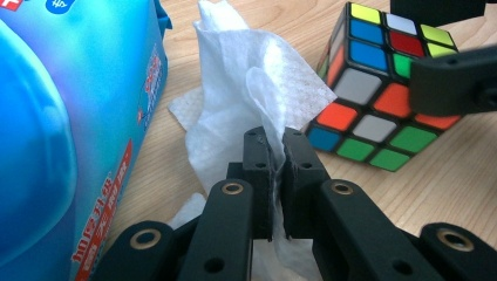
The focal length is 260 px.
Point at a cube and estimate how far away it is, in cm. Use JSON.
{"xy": [368, 128], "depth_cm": 12.1}
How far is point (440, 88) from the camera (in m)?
0.089
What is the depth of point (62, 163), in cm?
6.4
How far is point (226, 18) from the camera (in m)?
0.100
